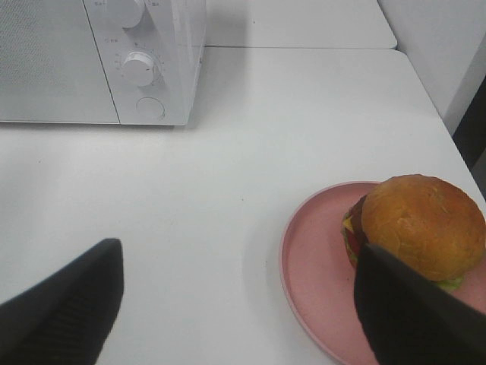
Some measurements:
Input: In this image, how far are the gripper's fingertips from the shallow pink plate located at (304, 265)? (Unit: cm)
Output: 26.2
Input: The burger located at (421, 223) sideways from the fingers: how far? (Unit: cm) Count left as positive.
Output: -14.5
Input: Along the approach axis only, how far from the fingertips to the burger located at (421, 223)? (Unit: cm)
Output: 16.4
